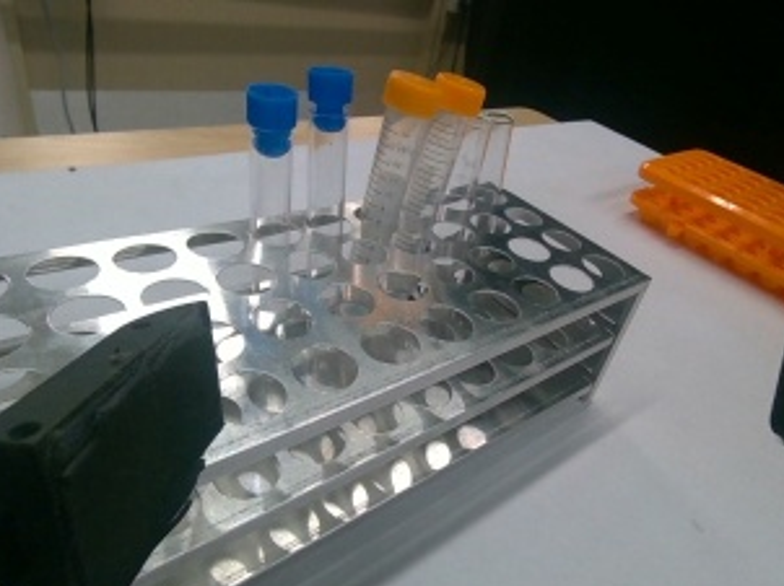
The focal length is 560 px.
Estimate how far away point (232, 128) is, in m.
0.514
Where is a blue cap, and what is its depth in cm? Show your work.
Location: (268, 97)
Edge pixels: (272, 84), (272, 156)
Apparent size = 156 − 84 = 72 px
Physical size ≈ 2.2 cm
Distance from the camera = focal length × physical size / apparent size = 560 × 2.2 / 72 = 17.1 cm
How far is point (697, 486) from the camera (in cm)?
25.1
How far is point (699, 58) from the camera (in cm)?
117.1
